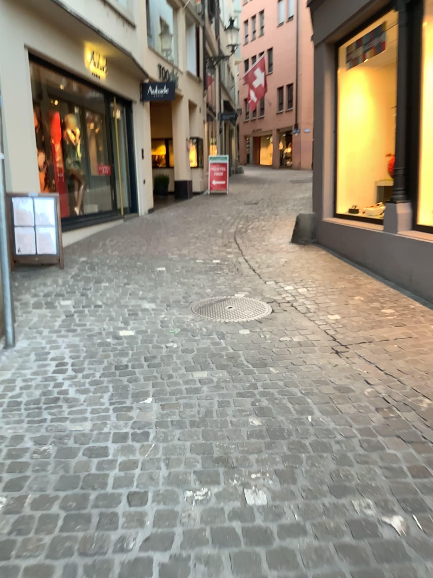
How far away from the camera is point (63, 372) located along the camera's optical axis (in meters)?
2.85

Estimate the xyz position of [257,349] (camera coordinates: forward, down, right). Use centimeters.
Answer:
(325, 45, 28)

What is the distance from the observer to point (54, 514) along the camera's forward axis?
1.72 meters

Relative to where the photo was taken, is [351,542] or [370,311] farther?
[370,311]

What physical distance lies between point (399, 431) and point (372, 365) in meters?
0.76

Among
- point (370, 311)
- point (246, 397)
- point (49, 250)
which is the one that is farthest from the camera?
point (49, 250)

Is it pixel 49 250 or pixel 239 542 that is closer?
pixel 239 542

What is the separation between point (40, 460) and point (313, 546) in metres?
1.14

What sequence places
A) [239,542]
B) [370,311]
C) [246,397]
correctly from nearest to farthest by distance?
1. [239,542]
2. [246,397]
3. [370,311]

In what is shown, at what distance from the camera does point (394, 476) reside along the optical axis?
1953 mm

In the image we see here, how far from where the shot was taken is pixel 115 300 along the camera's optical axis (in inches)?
167

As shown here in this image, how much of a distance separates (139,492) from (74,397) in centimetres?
88

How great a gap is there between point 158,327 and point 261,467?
1.79m

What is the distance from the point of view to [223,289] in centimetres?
468

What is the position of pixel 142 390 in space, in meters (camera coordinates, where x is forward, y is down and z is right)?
(2.64, 0.59, -0.40)

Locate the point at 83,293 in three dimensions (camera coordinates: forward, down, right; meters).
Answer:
(4.40, 0.10, -1.20)

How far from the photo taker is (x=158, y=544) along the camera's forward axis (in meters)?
1.59

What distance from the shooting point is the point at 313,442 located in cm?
217

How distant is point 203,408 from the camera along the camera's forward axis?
246 centimetres

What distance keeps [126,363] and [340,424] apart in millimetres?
1340

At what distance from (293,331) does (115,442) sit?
71.1 inches

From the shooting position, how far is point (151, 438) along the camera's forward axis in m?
2.19

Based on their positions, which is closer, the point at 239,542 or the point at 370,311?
the point at 239,542
